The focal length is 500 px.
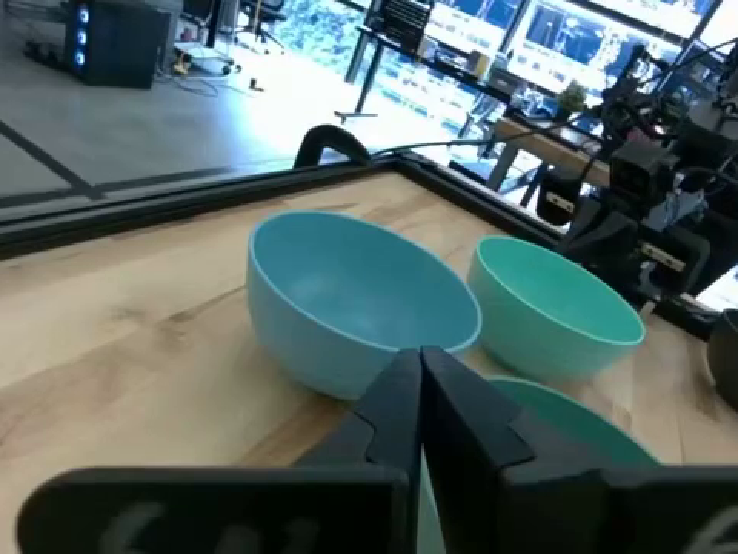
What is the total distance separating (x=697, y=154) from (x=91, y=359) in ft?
1.817

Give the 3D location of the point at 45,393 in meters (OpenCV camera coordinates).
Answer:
(-0.159, 0.057, 0.243)

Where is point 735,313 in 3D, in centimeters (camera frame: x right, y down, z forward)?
(42.4, 4.2, 56.9)

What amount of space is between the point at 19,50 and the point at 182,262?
12.187 feet

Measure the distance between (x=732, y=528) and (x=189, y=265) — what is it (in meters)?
0.379

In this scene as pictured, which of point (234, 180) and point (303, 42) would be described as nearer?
point (234, 180)

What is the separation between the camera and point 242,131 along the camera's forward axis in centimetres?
338.8

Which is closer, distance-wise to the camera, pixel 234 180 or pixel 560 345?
pixel 560 345

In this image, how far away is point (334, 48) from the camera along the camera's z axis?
16.787 ft

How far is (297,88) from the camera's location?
16.491ft

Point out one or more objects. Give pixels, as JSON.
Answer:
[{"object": "dark teal bowl", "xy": [597, 447]}]

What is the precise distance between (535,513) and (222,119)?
3728mm

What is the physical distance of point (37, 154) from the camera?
2.134m

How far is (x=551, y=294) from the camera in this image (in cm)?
47.4

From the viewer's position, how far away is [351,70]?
5.092 m

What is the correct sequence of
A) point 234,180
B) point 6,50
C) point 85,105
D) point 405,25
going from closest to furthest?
1. point 234,180
2. point 85,105
3. point 6,50
4. point 405,25

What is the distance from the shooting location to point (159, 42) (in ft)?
10.696

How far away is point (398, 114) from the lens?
5.141 m
